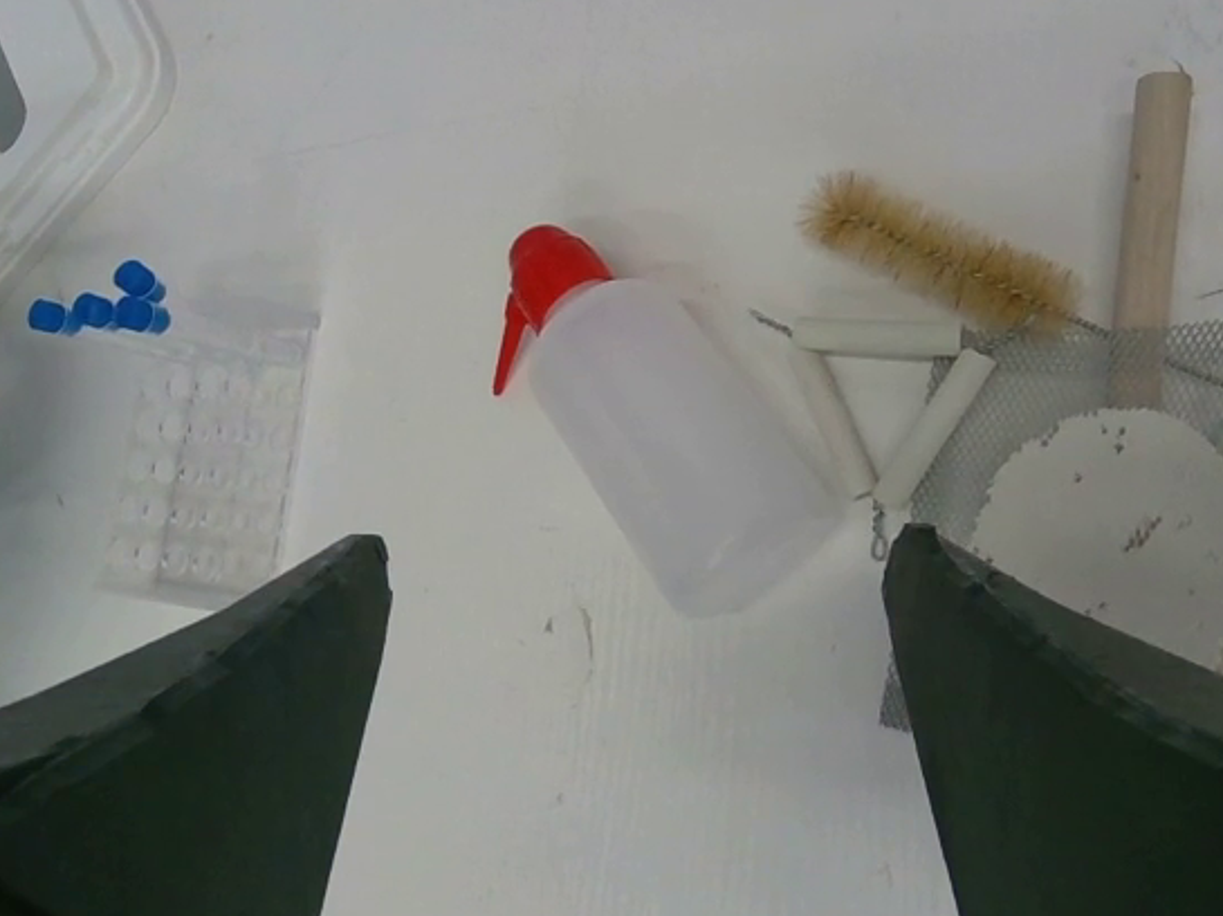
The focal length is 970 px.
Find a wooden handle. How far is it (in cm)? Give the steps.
Location: (1163, 93)
Opposite edges: (1133, 404), (1165, 73)
Apparent size = √((1165 - 1133)² + (404 - 73)²) = 333 px
Real size ≈ 9.2 cm
Distance from the camera = focal length · real size / apparent size = 970 · 9.2 / 333 = 26.8 cm
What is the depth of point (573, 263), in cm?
33.6
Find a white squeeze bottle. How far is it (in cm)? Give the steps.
Location: (705, 486)
Opposite edges: (582, 465), (716, 353)
Apparent size = √((716 - 582)² + (465 - 353)²) = 175 px
Real size ≈ 5.6 cm
Distance from the camera = focal length · real size / apparent size = 970 · 5.6 / 175 = 31.0 cm
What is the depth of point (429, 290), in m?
0.413
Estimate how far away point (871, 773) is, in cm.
29.9
